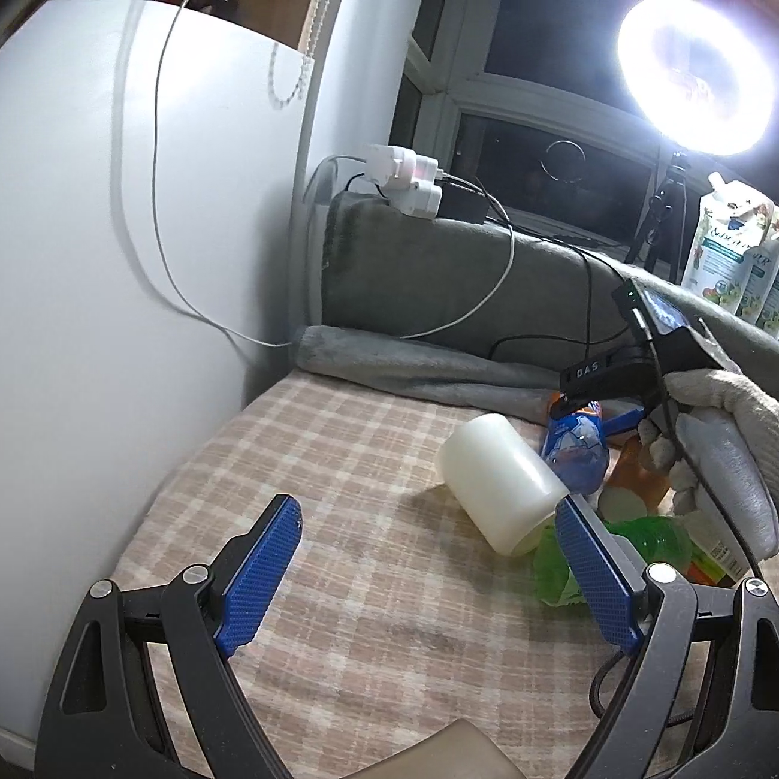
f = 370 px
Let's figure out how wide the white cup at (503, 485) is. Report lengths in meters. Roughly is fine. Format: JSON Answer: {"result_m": 0.07}
